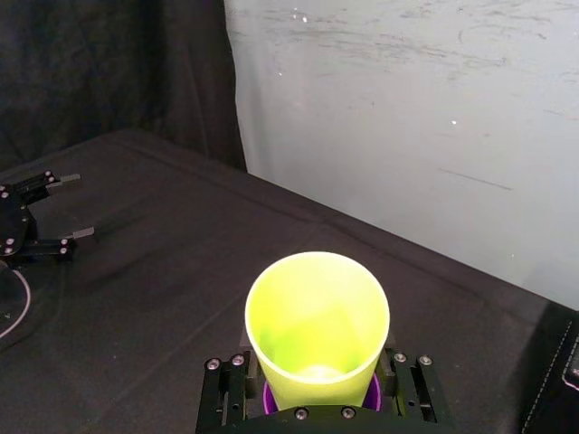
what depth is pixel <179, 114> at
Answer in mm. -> Somewhere near 841mm.
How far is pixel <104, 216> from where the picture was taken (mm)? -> That's 519mm.
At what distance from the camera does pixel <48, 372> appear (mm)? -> Pixel <48, 372> sits about 321mm away.
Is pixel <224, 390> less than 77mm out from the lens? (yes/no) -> No
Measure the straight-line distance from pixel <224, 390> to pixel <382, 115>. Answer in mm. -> Close to 614mm.
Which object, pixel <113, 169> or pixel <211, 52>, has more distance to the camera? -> I think pixel <211, 52>.
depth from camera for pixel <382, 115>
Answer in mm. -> The camera is 663mm from pixel <382, 115>.
